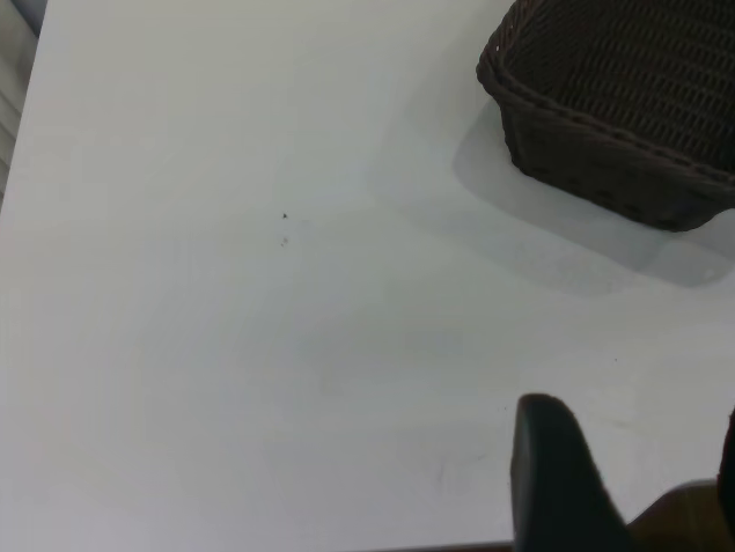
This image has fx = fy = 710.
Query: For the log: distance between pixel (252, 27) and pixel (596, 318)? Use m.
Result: 0.359
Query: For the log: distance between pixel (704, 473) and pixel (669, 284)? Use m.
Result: 0.120
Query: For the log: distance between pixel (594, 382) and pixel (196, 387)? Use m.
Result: 0.250
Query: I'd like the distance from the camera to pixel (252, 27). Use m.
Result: 0.587
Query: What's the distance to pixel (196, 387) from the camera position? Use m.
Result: 0.456
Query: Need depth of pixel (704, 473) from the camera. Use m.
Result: 0.407
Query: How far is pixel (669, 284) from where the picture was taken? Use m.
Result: 0.459
